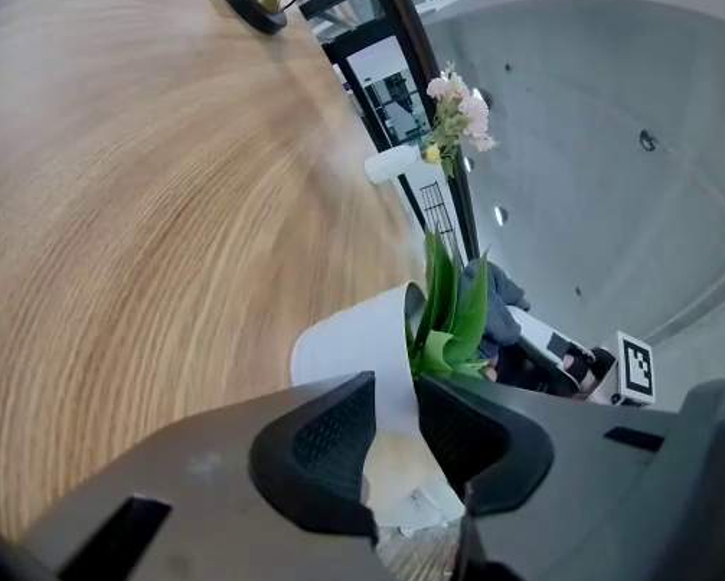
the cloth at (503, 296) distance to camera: 19.0 cm
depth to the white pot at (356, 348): 12.6 cm
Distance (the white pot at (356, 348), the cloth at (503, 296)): 15.8 cm
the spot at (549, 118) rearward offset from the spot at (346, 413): 196.2 cm
